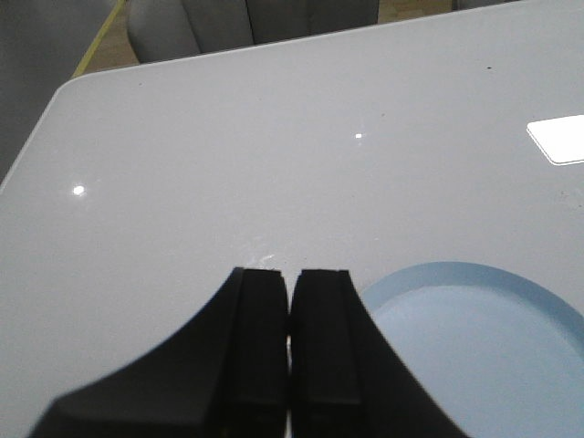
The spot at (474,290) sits 35.5 cm from the camera.
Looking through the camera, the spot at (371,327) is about 9.0 cm away.
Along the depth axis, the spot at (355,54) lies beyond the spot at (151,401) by 60.5 cm.
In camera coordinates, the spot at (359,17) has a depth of 89.0 cm.
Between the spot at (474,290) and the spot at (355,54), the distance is 42.7 cm.
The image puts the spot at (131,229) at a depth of 46.2 cm.
